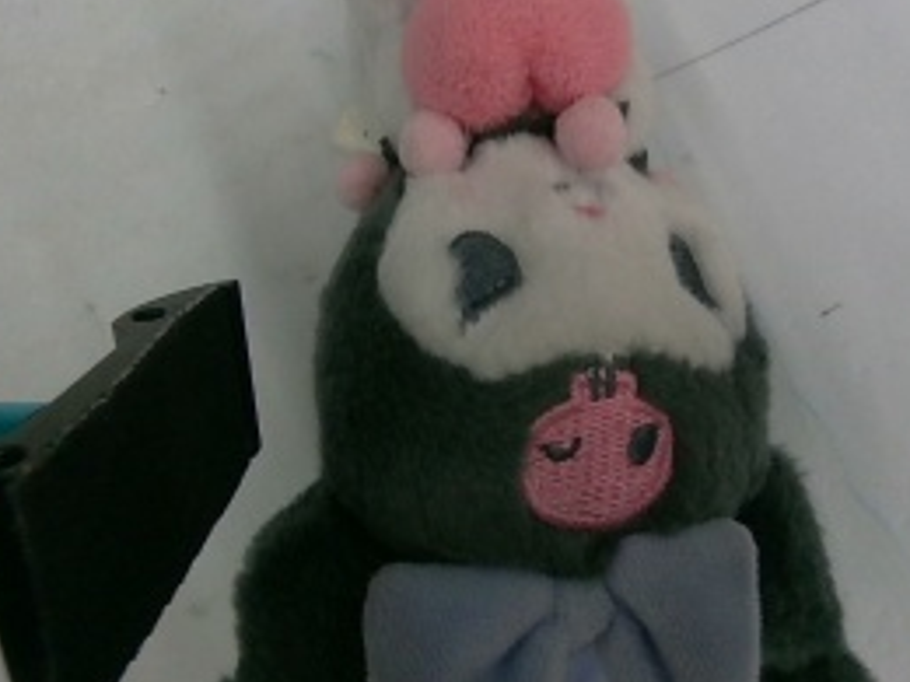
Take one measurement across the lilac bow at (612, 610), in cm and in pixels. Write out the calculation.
Physical size ≈ 4.5 cm
Endpoints: (365, 610), (757, 610)
Apparent size = 757 - 365 = 392 px
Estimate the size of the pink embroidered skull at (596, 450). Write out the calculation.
Physical size ≈ 1.8 cm
Endpoints: (596, 372), (596, 529)
Apparent size = 529 - 372 = 157 px
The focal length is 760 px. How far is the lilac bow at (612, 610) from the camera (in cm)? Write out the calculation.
Distance from the camera = focal length * physical size / apparent size = 760 * 4.5 / 392 = 8.7 cm
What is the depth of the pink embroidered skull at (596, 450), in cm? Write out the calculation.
Distance from the camera = focal length * physical size / apparent size = 760 * 1.8 / 157 = 8.7 cm
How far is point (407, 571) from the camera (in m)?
0.087
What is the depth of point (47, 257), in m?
0.143
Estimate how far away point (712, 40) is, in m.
0.151
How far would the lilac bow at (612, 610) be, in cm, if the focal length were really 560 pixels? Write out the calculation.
Distance from the camera = focal length * physical size / apparent size = 560 * 4.5 / 392 = 6.4 cm
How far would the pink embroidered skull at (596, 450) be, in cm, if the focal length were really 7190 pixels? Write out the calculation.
Distance from the camera = focal length * physical size / apparent size = 7190 * 1.8 / 157 = 82.4 cm
